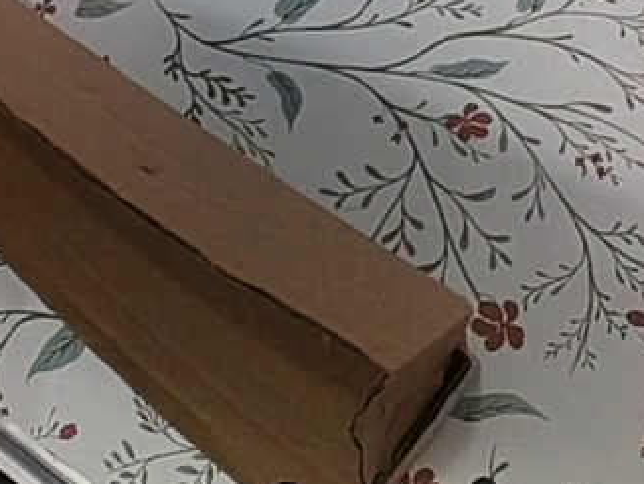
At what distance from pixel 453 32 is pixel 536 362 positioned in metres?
0.127

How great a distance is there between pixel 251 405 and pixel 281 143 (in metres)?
0.136

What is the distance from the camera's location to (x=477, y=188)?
0.233 m

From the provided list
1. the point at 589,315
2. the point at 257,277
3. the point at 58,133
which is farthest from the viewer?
the point at 589,315

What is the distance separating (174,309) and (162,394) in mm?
20

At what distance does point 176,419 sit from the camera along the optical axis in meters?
0.146

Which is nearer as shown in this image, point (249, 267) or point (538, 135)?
point (249, 267)

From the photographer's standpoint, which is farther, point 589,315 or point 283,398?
point 589,315

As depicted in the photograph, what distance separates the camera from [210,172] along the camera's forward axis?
0.140 meters

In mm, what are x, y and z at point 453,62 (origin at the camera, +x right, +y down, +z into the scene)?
(49, -68, 245)

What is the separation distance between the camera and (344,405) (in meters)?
0.130

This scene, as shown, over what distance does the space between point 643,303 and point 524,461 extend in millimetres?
67

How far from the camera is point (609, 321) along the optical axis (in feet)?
0.697

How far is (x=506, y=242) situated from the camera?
22.6cm

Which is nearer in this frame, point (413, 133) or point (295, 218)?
point (295, 218)

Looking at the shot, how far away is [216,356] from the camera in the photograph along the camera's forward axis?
14.2 centimetres

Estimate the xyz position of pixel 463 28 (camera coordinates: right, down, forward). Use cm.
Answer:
(5.4, -8.2, 24.6)

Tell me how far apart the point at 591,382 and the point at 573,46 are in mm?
124

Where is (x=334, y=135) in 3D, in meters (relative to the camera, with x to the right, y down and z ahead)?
(0.005, -0.040, 0.250)

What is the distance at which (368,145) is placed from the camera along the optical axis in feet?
0.805

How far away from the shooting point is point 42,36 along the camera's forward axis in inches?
6.83

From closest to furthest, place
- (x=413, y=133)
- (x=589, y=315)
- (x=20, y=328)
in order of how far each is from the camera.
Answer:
(x=589, y=315)
(x=413, y=133)
(x=20, y=328)

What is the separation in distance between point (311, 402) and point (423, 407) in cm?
2.2
